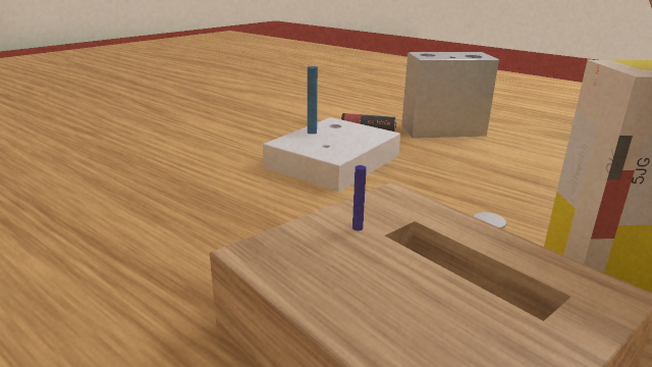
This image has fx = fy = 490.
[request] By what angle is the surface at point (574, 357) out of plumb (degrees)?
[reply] 90
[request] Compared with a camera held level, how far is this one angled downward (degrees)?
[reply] 25
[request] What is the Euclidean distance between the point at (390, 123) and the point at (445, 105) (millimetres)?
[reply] 51
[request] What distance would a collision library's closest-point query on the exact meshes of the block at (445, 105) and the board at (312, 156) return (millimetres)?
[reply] 47
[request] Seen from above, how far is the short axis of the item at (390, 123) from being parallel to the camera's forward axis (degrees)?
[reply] 12
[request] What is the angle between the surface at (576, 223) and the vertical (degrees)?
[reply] 0
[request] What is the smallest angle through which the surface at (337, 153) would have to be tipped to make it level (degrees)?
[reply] 0
